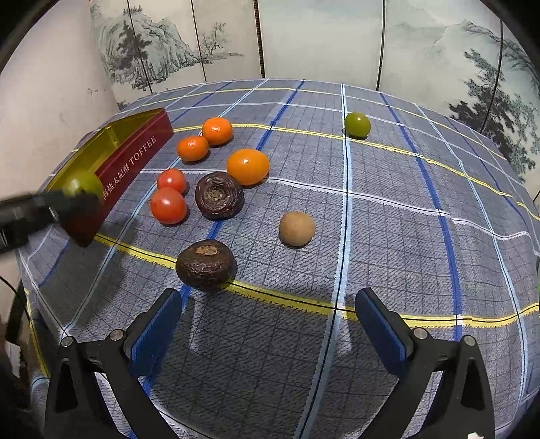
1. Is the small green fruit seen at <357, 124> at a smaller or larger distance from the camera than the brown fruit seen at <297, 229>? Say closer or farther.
farther
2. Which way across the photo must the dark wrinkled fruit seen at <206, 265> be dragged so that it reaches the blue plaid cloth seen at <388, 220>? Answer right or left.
right
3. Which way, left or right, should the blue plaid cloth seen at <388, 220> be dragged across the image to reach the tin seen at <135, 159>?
left
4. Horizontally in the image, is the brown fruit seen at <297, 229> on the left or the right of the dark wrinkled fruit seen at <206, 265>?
right
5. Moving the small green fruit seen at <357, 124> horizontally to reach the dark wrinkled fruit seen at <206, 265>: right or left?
left
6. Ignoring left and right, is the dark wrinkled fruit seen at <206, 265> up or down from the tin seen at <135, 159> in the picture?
down
